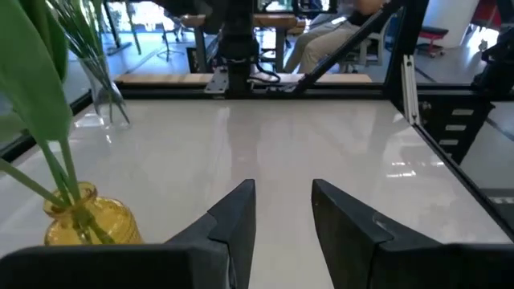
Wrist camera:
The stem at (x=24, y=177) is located 0.169 m from the end effector's fingertips.
